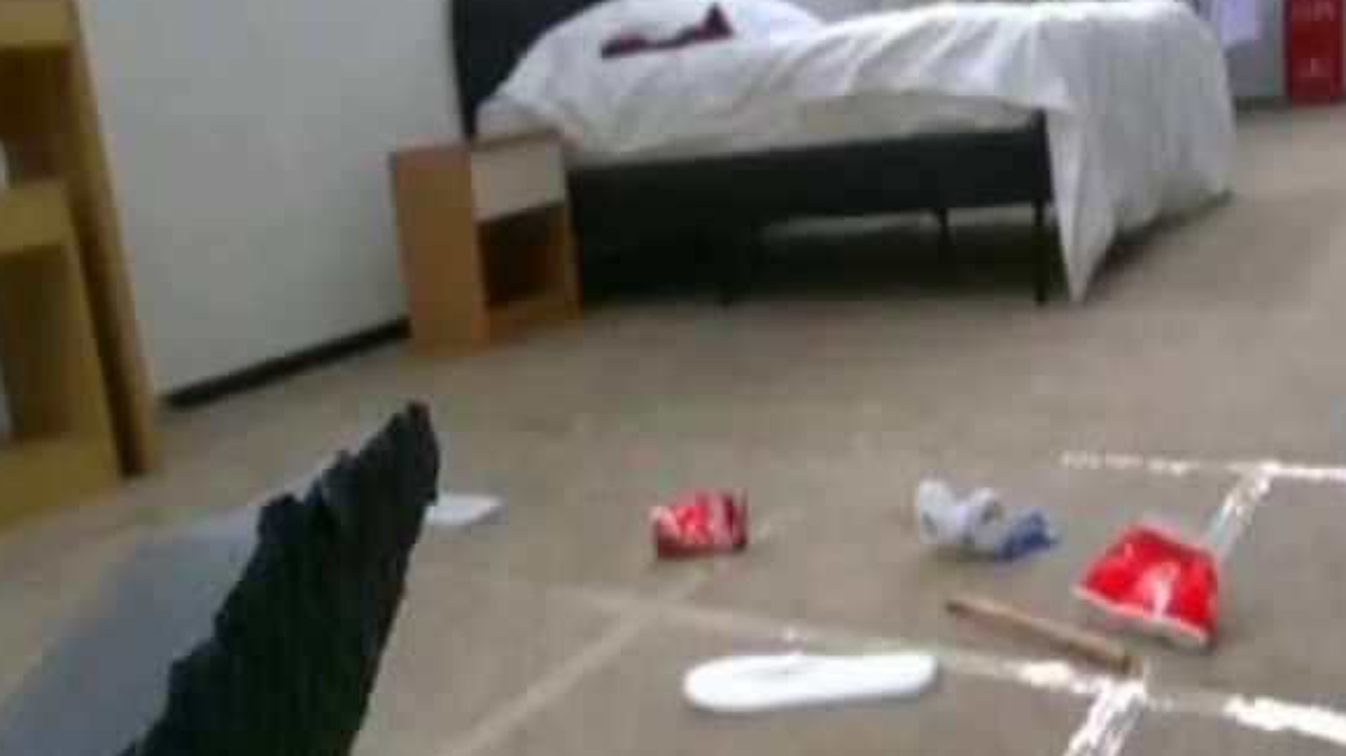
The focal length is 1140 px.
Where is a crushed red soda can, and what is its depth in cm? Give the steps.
Position in the image: (703, 523)
Endpoints: (652, 523), (747, 523)
Apparent size = 747 − 652 = 95 px
True size ≈ 13.6 cm
Depth = focal length × true size ÷ apparent size = 1140 × 13.6 ÷ 95 = 163.2 cm
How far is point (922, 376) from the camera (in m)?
2.33
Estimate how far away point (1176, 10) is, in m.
3.66
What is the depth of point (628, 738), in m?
1.18
